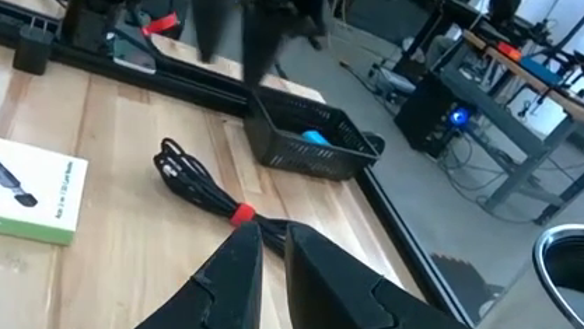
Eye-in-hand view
Checking the spot at pixel 581,93 against the spot at pixel 436,49, the one with less depth is the spot at pixel 581,93.
The distance between the lens and the spot at pixel 406,252 is 51.2 centimeters.
Comparing how far the spot at pixel 294,234 and the spot at pixel 580,58 are from the camera, the farther is the spot at pixel 580,58.
Comparing the spot at pixel 210,220 with the spot at pixel 98,80, the object at greater depth is the spot at pixel 98,80.
From the spot at pixel 436,49 to the spot at pixel 580,58 it is 106.2 centimeters.
